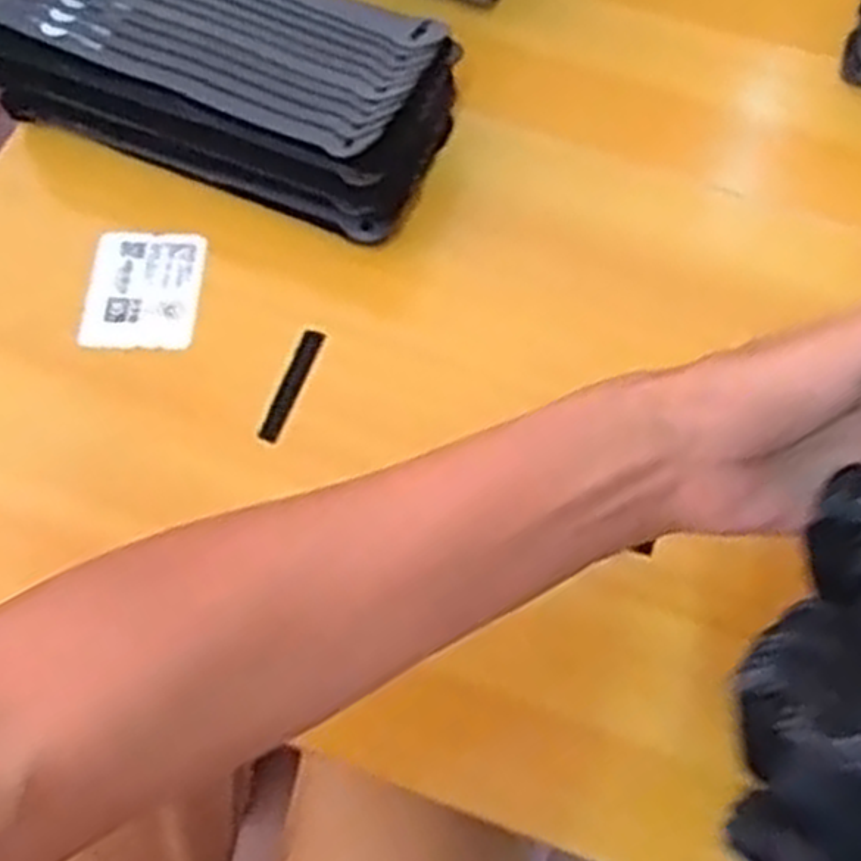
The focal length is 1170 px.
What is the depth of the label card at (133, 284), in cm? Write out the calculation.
Endpoints: (86, 291), (201, 291)
Physical size ≈ 5.2 cm
Size in pixels = 201 − 86 = 115 px
Distance from the camera = focal length × physical size / size in pixels = 1170 × 5.2 / 115 = 52.9 cm
